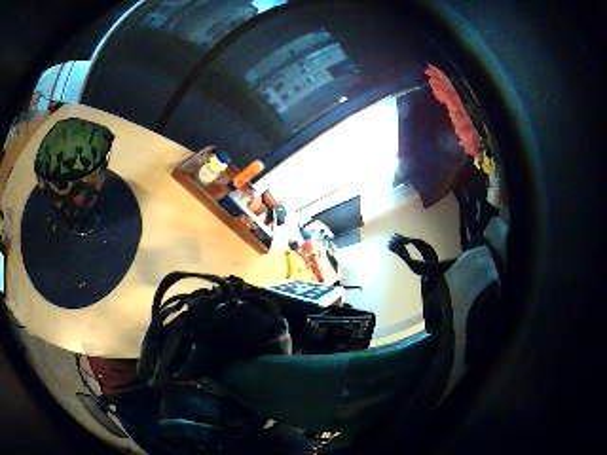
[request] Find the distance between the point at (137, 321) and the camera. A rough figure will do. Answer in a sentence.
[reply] The point at (137, 321) sits about 23 centimeters away.
